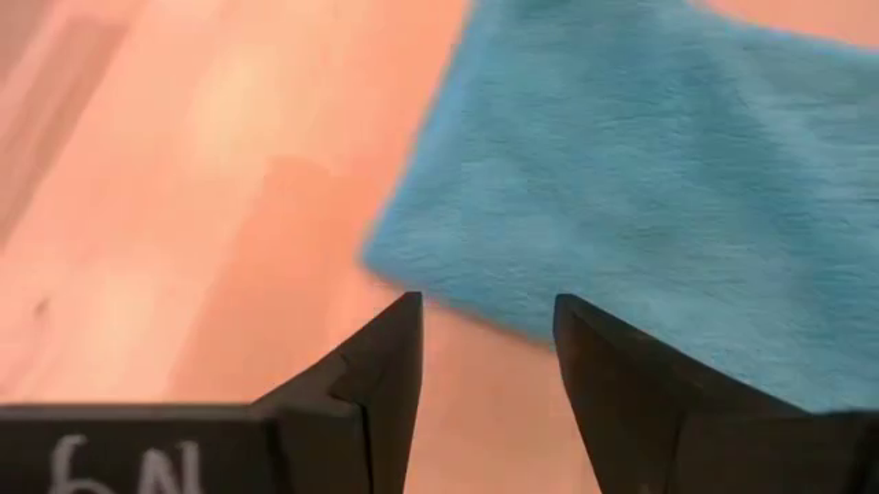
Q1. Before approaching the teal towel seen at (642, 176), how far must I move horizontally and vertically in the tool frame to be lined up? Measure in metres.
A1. right 0.062 metres; up 0.024 metres

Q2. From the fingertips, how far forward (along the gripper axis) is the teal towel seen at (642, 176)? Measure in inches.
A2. 2.5 inches

